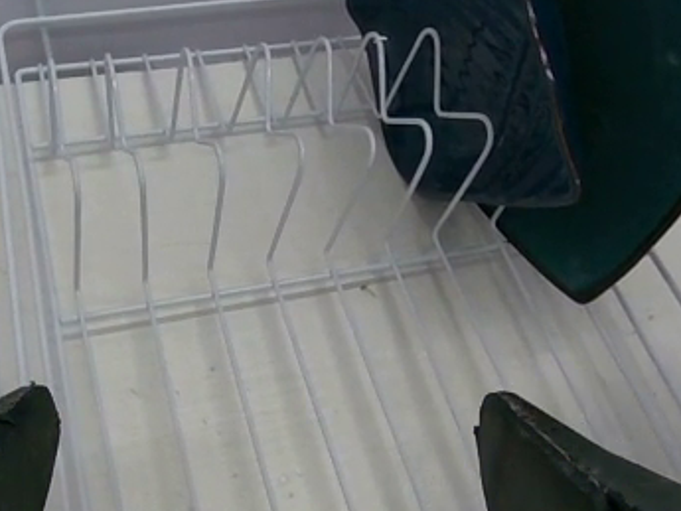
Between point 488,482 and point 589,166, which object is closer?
point 488,482

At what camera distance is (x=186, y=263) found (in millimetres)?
382

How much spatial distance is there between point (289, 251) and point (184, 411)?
10.2cm

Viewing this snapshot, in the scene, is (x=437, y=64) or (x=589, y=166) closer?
(x=589, y=166)

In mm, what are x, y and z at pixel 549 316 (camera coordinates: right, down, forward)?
(107, 32, 403)

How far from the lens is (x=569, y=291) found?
0.354 meters

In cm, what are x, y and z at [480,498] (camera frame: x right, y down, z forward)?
(6.2, 10.8, 34.0)

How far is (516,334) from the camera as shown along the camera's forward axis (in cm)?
39.4

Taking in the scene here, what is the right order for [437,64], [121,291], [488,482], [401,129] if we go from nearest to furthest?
[488,482] < [121,291] < [437,64] < [401,129]

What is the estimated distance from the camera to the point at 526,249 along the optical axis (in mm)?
380

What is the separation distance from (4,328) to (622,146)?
0.917 feet

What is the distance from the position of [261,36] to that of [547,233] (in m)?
0.217

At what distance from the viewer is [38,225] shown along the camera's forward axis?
377mm

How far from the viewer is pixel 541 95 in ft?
1.031

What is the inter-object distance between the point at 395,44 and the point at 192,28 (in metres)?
0.120

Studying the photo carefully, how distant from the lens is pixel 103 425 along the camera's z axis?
326mm

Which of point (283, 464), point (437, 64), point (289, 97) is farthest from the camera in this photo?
point (289, 97)

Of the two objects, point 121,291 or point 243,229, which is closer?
point 121,291

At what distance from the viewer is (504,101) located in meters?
0.340

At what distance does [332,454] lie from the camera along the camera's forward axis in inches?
13.19

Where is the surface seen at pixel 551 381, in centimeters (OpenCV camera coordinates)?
(10.3, 6.2, 38.1)

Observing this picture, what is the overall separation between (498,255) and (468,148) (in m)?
0.073

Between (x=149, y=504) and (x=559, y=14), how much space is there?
0.263 meters
